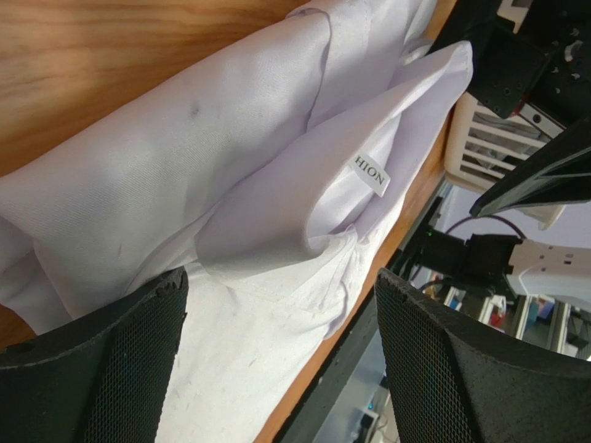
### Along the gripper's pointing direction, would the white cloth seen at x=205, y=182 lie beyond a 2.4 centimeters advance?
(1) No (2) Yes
1

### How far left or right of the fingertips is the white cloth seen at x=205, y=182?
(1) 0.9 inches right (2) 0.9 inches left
2

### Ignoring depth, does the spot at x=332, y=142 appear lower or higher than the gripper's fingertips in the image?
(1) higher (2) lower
1

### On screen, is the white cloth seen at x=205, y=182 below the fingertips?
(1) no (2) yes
1

